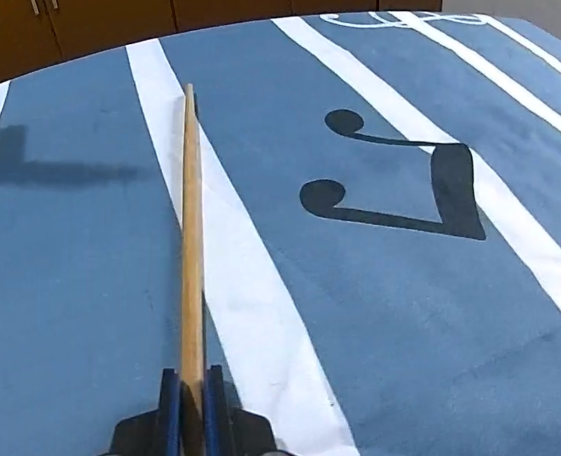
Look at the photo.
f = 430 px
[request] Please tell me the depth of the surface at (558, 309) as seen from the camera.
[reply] About 14.9 cm.
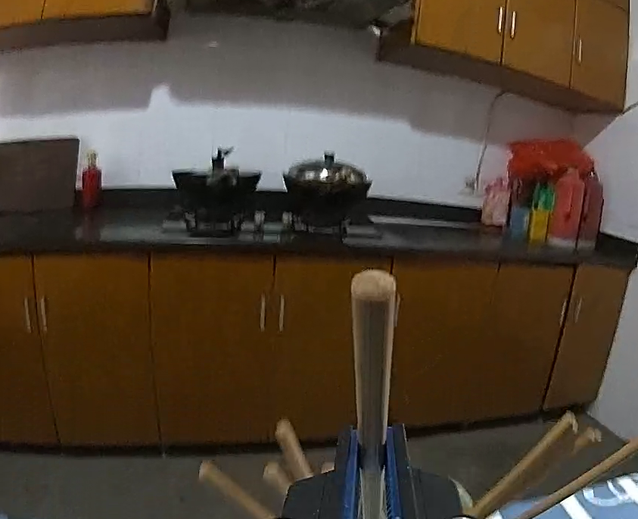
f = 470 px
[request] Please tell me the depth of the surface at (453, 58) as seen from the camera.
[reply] About 167.5 cm.
